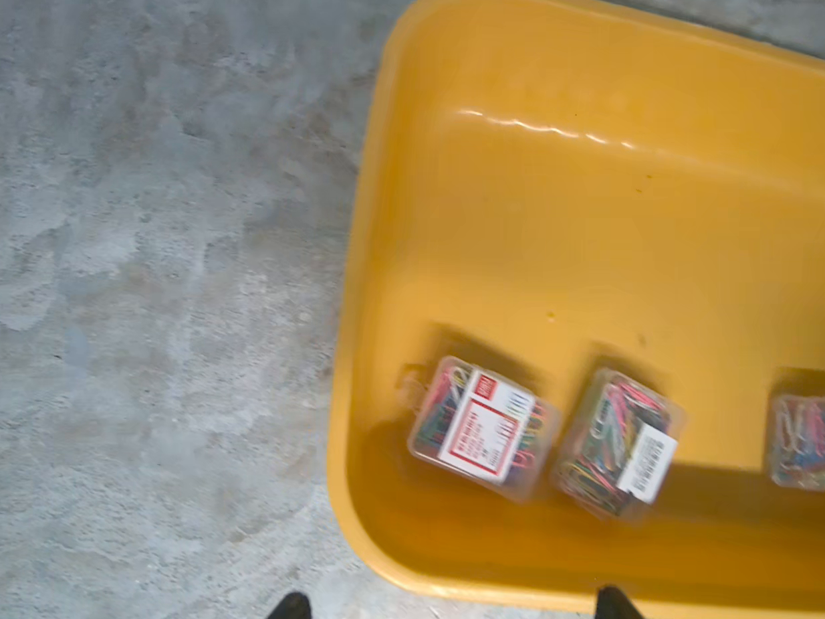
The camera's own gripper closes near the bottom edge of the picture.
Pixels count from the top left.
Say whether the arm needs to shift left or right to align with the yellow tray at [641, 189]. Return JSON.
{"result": "right"}
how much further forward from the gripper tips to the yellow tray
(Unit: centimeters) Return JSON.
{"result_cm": 22.5}
